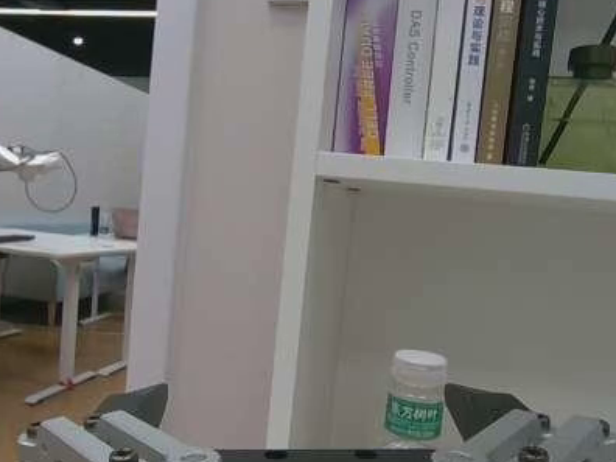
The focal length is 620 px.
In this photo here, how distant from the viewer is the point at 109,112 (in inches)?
220.95

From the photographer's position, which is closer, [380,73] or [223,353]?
[380,73]

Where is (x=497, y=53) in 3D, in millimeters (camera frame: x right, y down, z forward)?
(143, -135, 481)

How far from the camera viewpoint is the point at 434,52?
49.1 cm

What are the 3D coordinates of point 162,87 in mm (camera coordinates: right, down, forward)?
(-176, -172, 735)

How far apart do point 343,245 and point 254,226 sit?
129mm

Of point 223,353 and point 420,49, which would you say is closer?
point 420,49

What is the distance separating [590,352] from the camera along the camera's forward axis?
0.645 metres

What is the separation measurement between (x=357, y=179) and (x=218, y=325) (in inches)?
13.48

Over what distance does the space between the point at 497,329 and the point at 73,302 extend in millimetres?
2628

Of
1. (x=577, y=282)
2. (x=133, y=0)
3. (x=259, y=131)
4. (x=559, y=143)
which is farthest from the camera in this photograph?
(x=133, y=0)

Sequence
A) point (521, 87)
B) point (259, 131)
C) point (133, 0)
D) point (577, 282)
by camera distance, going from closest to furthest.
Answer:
1. point (521, 87)
2. point (577, 282)
3. point (259, 131)
4. point (133, 0)

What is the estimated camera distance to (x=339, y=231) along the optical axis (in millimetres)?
607

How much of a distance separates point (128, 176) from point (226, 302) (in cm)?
547.1

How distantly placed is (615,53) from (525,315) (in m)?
0.271

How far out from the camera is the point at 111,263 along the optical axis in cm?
461.0

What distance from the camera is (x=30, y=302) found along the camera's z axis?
4.125 meters

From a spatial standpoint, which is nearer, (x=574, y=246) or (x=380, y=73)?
(x=380, y=73)

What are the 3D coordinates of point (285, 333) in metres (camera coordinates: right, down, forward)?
(-0.018, 0.078, 0.462)

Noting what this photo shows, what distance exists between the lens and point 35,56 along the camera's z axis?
4.637 m

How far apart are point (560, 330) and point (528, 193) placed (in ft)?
0.890

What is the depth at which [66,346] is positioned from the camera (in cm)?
296.6

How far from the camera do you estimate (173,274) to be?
0.733 metres
